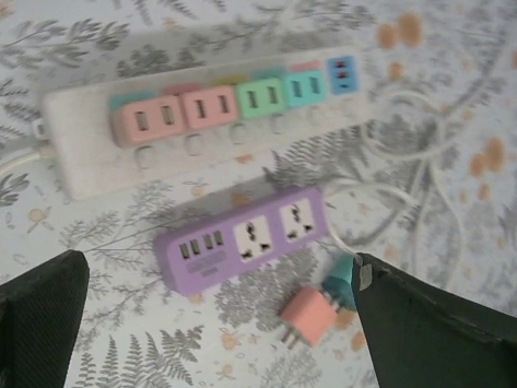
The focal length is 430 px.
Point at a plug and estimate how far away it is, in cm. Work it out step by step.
Pixel: (309, 314)
Edge pixels: (287, 305), (323, 335)
Size in the image = sqrt((323 - 287)^2 + (335 - 305)^2) = 47 px
Actual size ≈ 4.6 cm
Distance from the camera = focal length * actual size / size in the image = 430 * 4.6 / 47 = 42.1 cm
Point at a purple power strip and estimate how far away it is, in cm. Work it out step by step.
Pixel: (214, 249)
Edge pixels: (233, 210), (253, 267)
Size in the image = sqrt((253 - 233)^2 + (267 - 210)^2) = 60 px
Actual size ≈ 5.3 cm
Distance from the camera = focal length * actual size / size in the image = 430 * 5.3 / 60 = 38.0 cm
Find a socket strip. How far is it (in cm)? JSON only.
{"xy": [95, 166], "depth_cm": 30.6}
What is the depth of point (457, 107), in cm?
53.4
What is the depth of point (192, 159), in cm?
34.1
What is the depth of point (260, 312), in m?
0.413
